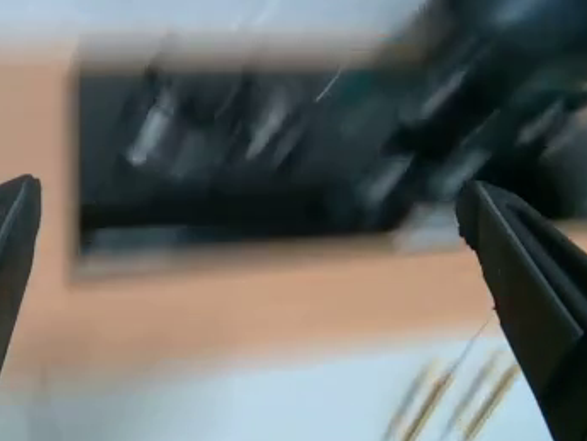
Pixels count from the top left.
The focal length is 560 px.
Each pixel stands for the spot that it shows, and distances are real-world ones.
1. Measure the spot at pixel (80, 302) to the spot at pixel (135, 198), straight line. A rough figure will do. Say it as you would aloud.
thirteen centimetres
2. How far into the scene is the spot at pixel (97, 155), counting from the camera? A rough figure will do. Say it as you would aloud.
fifty-six centimetres
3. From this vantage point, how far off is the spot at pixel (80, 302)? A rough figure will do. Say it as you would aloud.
forty-three centimetres
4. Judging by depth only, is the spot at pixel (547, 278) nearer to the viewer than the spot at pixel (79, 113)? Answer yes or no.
yes
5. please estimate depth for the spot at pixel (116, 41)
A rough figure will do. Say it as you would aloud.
seventy-five centimetres
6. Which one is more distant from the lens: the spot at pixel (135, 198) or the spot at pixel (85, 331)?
the spot at pixel (135, 198)
